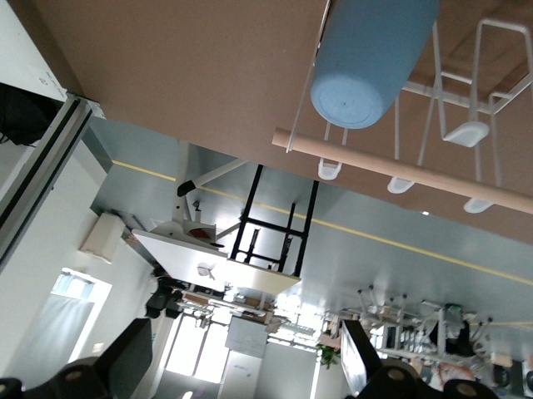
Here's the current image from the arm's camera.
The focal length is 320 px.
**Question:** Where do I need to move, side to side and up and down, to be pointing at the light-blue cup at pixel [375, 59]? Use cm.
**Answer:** Lining the jaws up with the light-blue cup at pixel [375, 59] requires a translation of 7.6 cm right and 14.8 cm up.

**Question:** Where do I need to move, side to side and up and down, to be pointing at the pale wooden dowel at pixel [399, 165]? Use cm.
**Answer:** Lining the jaws up with the pale wooden dowel at pixel [399, 165] requires a translation of 11.2 cm right and 8.3 cm up.

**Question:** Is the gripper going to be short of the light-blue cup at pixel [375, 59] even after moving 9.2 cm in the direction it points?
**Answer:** no

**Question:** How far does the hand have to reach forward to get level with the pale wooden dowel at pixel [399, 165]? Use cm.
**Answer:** The approach depth from the fingertips to the pale wooden dowel at pixel [399, 165] is about 9.6 cm.

